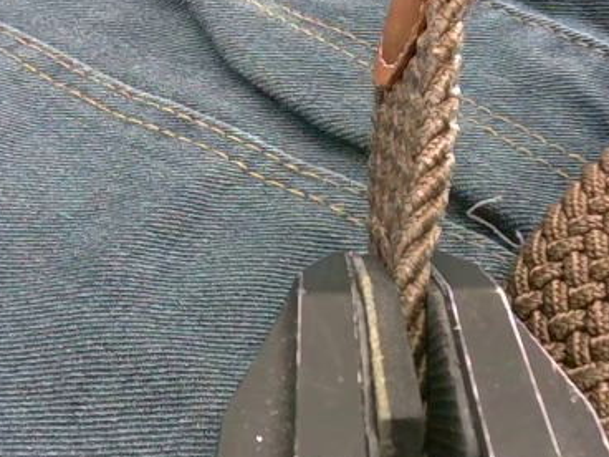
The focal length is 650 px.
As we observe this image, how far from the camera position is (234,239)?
4.96 inches

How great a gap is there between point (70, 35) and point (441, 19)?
12.0 cm

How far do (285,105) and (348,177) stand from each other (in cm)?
2.6

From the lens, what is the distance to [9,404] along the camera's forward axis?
106 mm

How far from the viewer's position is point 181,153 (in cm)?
14.2

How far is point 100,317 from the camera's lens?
116 millimetres

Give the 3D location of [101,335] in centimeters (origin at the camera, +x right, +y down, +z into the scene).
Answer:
(-3.5, 1.8, 11.3)

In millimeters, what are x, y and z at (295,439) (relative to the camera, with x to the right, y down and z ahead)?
(-1, 19, 58)

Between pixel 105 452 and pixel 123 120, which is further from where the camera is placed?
pixel 123 120

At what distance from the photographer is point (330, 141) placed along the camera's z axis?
14.1cm

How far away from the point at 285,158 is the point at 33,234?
5.2cm

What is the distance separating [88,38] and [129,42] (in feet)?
0.035

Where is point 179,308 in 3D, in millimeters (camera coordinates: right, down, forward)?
(-22, 14, 116)

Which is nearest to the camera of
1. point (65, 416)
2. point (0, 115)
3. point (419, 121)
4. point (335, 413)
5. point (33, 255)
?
point (335, 413)

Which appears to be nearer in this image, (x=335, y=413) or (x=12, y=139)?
(x=335, y=413)

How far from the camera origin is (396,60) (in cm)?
9.5

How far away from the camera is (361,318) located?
0.072 m

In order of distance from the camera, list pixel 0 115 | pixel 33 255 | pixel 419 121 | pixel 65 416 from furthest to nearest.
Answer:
pixel 0 115 > pixel 33 255 > pixel 65 416 > pixel 419 121

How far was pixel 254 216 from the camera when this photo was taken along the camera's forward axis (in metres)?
0.129

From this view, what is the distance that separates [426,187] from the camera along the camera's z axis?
0.079 meters

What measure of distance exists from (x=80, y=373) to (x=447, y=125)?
0.071m

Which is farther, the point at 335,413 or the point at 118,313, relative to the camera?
the point at 118,313

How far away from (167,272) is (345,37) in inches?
3.02
